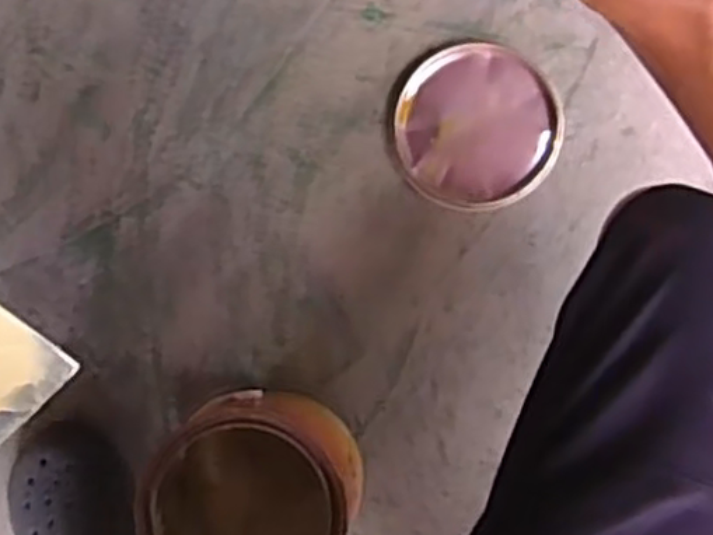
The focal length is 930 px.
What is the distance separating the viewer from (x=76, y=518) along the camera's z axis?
2.599 ft

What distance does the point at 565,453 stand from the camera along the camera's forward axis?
22.74 inches

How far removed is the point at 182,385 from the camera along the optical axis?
85.6 cm

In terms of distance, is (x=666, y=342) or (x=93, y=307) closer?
(x=666, y=342)

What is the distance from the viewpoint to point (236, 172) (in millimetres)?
859

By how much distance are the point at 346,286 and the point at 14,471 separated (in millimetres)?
339

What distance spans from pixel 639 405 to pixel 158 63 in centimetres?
53.9

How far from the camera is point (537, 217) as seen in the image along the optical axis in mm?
833

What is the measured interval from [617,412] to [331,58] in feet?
1.45

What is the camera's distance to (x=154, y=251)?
85.7 cm

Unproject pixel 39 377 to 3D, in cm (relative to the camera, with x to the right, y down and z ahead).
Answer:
(-12.3, 4.3, 35.9)

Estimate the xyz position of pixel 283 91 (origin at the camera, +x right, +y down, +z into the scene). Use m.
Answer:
(-0.067, -0.162, 0.857)

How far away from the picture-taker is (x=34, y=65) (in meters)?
0.87

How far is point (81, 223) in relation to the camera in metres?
0.86

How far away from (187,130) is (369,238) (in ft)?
0.65

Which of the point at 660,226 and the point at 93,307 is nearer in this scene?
the point at 660,226

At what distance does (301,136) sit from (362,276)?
139 mm

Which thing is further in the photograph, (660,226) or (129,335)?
(129,335)

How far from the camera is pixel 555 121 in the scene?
0.83 metres

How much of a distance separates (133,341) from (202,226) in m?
0.12

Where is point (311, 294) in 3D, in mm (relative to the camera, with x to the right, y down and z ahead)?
(-41, 25, 849)
